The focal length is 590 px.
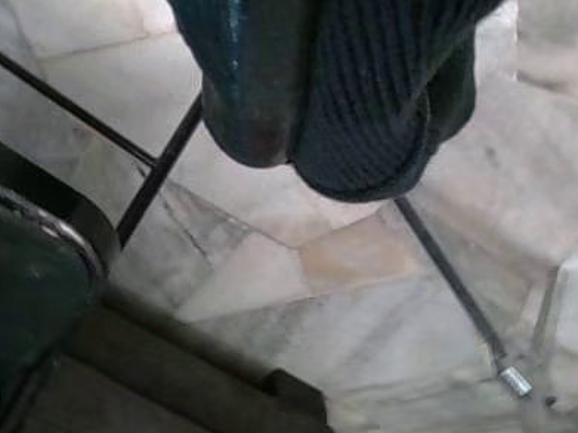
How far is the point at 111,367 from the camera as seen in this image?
2.705ft

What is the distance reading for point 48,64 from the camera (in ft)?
2.47

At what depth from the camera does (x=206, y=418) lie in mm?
877

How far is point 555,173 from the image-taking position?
81.4 cm

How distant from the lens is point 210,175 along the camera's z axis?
84.8 cm

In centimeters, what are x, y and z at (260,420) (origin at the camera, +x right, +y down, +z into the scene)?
(-4.5, 32.4, 94.6)

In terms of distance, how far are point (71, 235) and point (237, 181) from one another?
445 mm

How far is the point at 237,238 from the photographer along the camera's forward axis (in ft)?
2.99

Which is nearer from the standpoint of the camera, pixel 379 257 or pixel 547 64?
pixel 547 64

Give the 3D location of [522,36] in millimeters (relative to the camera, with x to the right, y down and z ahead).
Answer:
(284, -220, 703)

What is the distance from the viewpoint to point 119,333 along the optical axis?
34.60 inches

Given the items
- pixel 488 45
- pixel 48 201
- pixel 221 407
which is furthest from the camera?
pixel 221 407

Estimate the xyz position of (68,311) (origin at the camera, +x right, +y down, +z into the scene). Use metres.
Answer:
(-0.173, 0.074, 0.462)

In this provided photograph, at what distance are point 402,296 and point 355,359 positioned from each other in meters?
0.17

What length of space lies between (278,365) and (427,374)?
27.1 centimetres

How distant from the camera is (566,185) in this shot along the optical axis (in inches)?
32.41

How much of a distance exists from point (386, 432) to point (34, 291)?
0.91 m

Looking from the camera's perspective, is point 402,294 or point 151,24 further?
point 402,294

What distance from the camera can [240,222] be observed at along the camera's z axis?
89.2 cm

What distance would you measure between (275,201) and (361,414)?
0.52 m

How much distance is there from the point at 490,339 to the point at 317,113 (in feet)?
2.06

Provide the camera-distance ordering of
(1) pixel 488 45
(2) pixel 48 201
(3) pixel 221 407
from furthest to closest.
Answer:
1. (3) pixel 221 407
2. (1) pixel 488 45
3. (2) pixel 48 201

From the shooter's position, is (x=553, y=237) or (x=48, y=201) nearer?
(x=48, y=201)
